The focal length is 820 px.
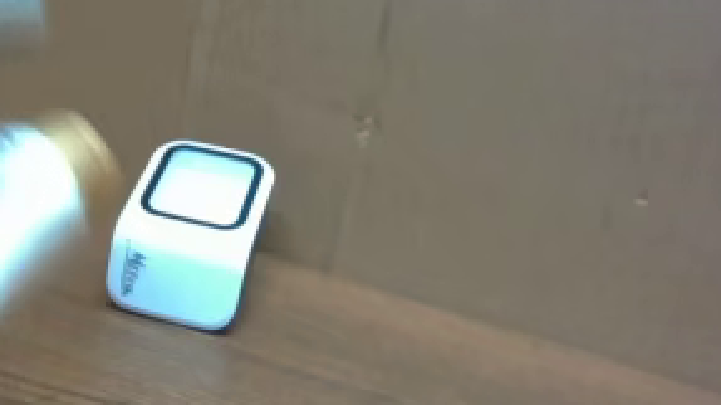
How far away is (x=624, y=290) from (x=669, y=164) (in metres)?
0.09

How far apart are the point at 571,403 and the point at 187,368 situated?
247mm

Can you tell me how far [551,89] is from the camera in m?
0.59

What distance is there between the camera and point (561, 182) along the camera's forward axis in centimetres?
60.6

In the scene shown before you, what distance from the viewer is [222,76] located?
64.2 cm

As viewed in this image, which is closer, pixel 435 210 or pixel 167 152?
pixel 167 152

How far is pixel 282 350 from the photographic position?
520mm

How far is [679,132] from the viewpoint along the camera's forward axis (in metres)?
0.58

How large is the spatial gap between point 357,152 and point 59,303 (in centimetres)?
25.1

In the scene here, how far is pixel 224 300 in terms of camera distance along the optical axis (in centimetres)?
50.9

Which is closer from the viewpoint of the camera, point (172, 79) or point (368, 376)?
point (368, 376)

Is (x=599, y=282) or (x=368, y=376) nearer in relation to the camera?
(x=368, y=376)

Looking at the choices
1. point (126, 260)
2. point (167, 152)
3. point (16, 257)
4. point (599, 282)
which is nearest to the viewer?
point (16, 257)

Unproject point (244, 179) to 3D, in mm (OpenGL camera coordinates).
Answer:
(-80, 16, -564)

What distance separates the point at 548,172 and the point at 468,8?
0.12m

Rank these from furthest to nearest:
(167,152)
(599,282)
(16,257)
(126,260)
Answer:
(599,282), (167,152), (126,260), (16,257)

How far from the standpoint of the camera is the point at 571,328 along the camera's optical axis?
629mm

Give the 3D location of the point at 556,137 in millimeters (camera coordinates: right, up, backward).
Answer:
(127, 42, -599)

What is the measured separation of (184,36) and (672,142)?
0.35m

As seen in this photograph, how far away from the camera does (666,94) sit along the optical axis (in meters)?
0.58

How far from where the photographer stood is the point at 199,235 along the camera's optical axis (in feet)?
1.67

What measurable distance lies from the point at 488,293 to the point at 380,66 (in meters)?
0.18

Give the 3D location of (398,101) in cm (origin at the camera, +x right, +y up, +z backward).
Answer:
(2.4, 7.1, -61.7)
